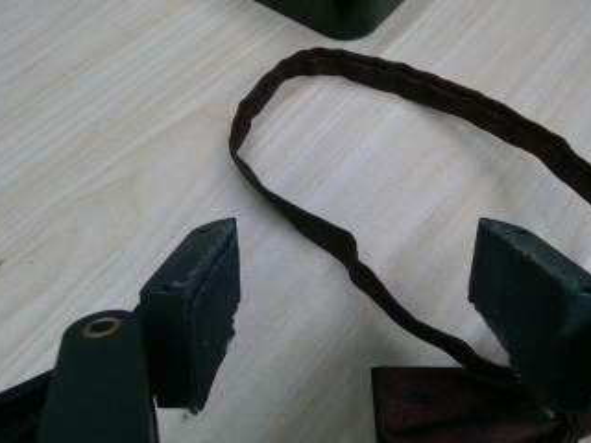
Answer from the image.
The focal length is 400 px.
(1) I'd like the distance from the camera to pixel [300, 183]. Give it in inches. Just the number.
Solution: 6.5
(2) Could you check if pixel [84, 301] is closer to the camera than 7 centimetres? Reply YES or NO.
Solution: NO
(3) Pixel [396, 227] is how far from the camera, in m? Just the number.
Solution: 0.153
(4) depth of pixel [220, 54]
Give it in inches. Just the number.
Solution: 7.9
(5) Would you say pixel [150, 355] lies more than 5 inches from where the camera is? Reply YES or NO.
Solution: NO
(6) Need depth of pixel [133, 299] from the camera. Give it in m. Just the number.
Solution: 0.149
